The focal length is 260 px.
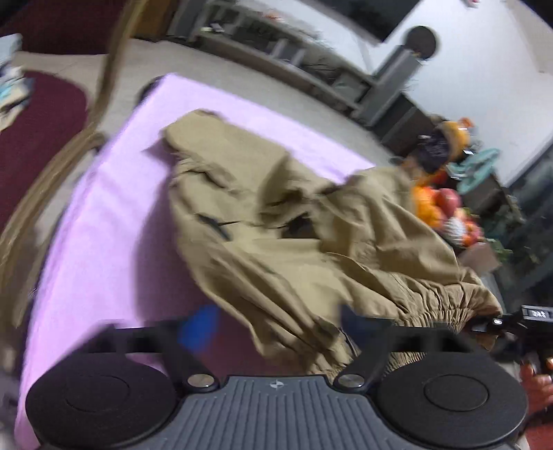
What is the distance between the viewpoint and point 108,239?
211 mm

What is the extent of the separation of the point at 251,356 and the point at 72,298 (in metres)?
0.170

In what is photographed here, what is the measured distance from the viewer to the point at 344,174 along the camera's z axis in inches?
20.81

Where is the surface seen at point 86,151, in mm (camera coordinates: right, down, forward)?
(-245, -120, 247)

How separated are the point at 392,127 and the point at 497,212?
1617 mm

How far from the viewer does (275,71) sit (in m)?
1.894

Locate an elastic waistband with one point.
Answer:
(433, 303)

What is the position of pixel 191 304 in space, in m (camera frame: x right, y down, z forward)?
(-0.079, 0.054, 0.225)

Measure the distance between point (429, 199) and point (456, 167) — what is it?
67.64 inches

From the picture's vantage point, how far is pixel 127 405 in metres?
0.046

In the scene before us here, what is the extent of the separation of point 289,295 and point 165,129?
0.273m

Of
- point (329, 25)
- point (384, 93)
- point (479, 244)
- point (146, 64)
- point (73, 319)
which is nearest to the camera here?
point (73, 319)

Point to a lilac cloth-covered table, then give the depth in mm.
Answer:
(104,222), 217 mm

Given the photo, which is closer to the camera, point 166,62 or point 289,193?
point 289,193

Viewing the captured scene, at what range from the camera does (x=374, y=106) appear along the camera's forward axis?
6.960 ft

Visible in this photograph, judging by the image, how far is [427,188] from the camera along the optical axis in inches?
24.53

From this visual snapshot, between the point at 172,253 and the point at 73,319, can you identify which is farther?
the point at 172,253

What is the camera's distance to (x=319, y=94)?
211.0 cm

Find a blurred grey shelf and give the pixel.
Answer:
(277, 52)

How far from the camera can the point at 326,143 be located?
0.583 meters
